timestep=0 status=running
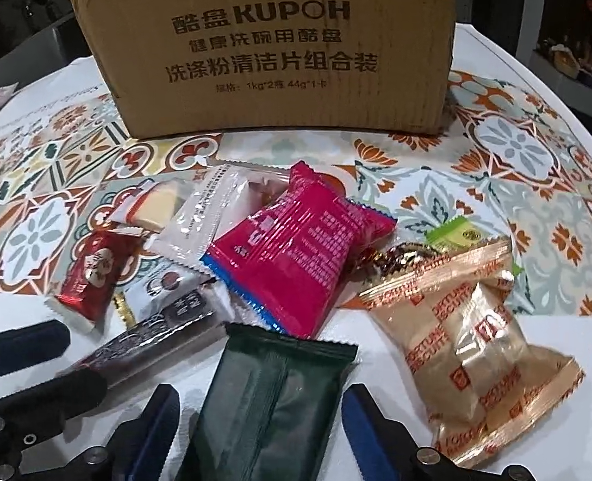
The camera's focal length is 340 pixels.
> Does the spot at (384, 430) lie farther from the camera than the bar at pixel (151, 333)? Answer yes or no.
No
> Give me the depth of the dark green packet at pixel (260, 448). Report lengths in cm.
About 9.8 centimeters
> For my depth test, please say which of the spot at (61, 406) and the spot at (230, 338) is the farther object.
The spot at (230, 338)
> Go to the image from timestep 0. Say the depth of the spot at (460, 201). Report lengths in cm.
About 17.9 centimeters
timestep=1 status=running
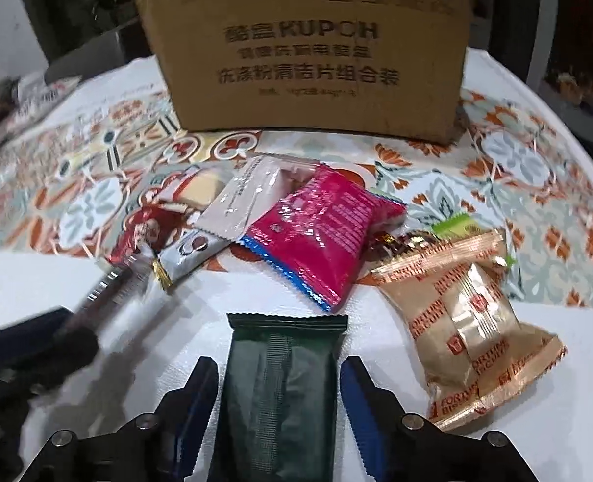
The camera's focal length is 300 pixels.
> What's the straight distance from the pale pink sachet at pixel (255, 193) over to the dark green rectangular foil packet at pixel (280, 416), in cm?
About 11.1 centimeters
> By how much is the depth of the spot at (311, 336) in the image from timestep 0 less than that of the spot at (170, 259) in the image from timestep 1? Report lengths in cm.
3.0 centimeters
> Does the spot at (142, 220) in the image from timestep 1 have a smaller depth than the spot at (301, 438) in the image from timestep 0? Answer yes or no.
No
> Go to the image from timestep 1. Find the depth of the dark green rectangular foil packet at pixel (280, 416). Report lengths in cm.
About 10.0 centimeters
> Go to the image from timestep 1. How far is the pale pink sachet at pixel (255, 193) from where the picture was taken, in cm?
About 16.1 centimeters
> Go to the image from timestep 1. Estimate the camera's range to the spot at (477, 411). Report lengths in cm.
About 8.4 centimeters
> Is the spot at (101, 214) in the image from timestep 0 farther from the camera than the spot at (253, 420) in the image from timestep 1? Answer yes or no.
Yes
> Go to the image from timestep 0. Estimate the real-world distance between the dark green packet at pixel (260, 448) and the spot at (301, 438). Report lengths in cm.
About 1.5 centimeters
